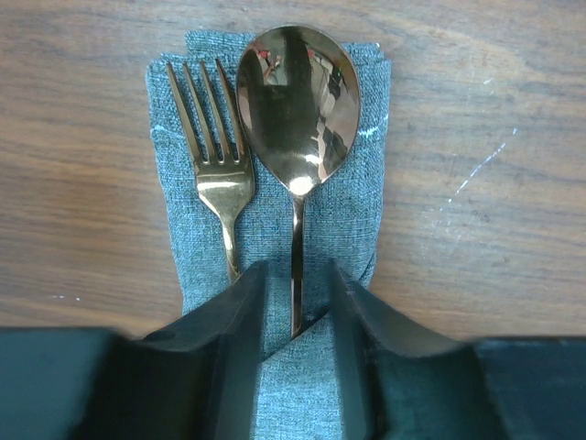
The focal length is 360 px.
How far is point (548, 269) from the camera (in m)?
0.17
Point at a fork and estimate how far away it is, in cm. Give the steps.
Location: (224, 178)
Endpoints: (195, 174), (250, 159)
Size in the image = sqrt((250 - 195)^2 + (174 - 159)^2) = 57 px
Real size: about 2.3 cm
Distance from the camera = focal length * real size / size in the image = 360 * 2.3 / 57 = 14.5 cm
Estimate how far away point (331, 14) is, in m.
0.14
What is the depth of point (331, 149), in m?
0.12
